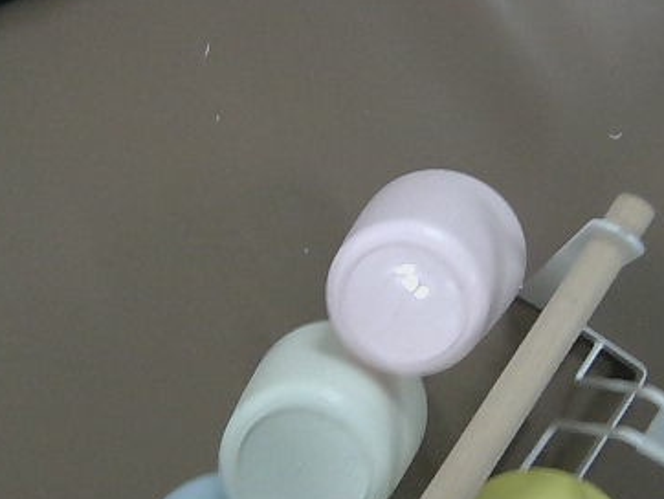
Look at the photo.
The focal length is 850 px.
<question>Need depth of pixel (188,244) from the camera.
[A] 45.2 cm [B] 21.4 cm [C] 202.7 cm [D] 95.8 cm</question>
<answer>[A]</answer>
<question>Estimate the distance from the camera to pixel (347,76).
[A] 28.7 cm [B] 77.0 cm [C] 47.0 cm</question>
<answer>[C]</answer>
<question>For this image, determine the depth of pixel (624,448).
[A] 222.9 cm [B] 42.8 cm [C] 74.2 cm [D] 128.6 cm</question>
<answer>[B]</answer>
<question>What depth would a depth sensor at the camera report for pixel (162,204)?
[A] 11.1 cm [B] 22.5 cm [C] 45.7 cm [D] 5.4 cm</question>
<answer>[C]</answer>
<question>Check whether the distance from the camera to pixel (290,292) exceeds 20 cm.
[A] No [B] Yes</question>
<answer>[B]</answer>
